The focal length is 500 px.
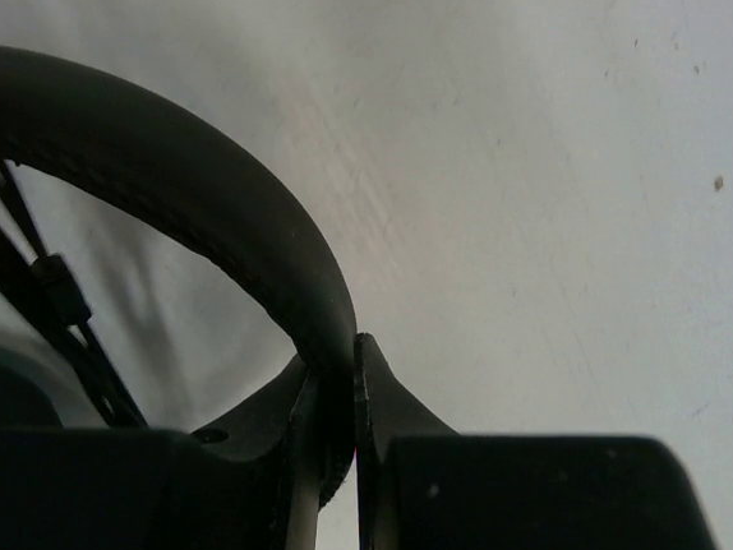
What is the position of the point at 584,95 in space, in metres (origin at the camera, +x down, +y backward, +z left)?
(-0.074, -0.206, -0.089)

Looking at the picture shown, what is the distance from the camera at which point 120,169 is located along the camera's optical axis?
0.245 ft

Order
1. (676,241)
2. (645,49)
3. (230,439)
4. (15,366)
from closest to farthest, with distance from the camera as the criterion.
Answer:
(230,439)
(15,366)
(645,49)
(676,241)

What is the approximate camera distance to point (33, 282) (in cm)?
17.2

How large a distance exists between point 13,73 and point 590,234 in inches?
8.46

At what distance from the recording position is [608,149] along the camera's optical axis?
215 millimetres

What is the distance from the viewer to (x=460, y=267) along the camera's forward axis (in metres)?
0.214

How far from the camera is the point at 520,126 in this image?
204mm

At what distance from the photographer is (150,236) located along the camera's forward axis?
0.183 m

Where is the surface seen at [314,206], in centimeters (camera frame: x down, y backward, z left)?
(-2.6, -19.4, 2.0)

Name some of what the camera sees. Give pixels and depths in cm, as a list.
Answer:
- headband (187, 181): 7.9 cm

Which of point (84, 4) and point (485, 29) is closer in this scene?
point (84, 4)

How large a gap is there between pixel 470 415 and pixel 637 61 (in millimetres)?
170

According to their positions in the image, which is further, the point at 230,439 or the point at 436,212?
the point at 436,212

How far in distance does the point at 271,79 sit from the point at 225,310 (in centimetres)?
8.8

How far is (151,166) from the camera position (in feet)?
0.250

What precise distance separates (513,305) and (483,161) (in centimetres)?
6.6

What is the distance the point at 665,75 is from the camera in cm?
21.2
